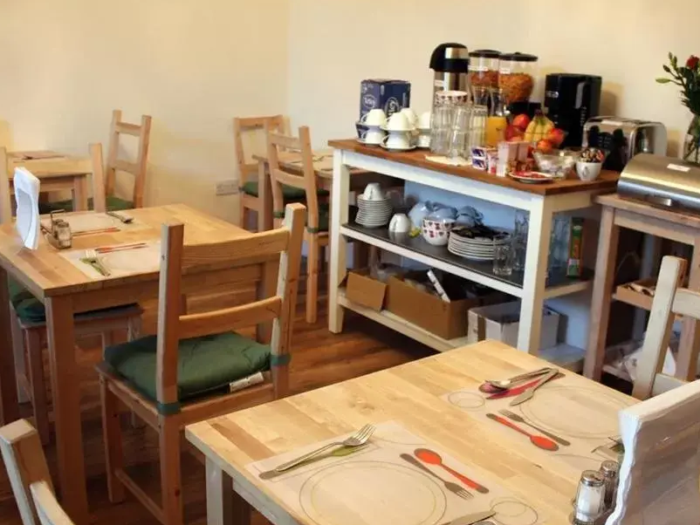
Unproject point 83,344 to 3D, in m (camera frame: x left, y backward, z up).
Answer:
(1.12, -3.48, -0.34)

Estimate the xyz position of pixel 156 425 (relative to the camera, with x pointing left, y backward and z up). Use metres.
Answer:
(0.48, -2.04, -0.40)

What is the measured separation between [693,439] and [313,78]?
3.90 meters

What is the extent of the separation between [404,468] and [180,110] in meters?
3.74

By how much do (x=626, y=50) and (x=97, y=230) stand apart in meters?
1.96

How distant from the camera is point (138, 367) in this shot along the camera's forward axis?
2114 millimetres

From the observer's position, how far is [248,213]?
16.1 ft

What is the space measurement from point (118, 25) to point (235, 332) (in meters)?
2.50

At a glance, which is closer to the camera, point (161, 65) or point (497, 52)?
point (497, 52)

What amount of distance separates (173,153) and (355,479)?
3729mm

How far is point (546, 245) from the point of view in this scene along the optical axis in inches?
108

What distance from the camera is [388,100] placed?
3.49 m

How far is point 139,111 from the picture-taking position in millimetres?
4522

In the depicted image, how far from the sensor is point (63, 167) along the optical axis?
304cm

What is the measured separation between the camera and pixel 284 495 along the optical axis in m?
1.17

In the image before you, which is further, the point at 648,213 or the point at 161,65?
the point at 161,65

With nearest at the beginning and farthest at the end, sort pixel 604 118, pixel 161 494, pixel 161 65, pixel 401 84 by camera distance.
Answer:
pixel 161 494
pixel 604 118
pixel 401 84
pixel 161 65

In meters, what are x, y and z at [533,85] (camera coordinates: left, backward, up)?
(-0.70, -3.25, 0.68)

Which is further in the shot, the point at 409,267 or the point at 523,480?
the point at 409,267

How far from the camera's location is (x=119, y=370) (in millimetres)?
2164

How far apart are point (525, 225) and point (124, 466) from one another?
1698 millimetres

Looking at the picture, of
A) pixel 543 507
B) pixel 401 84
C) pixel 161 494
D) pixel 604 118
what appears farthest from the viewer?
pixel 401 84

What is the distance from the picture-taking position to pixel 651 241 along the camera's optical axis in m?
3.04
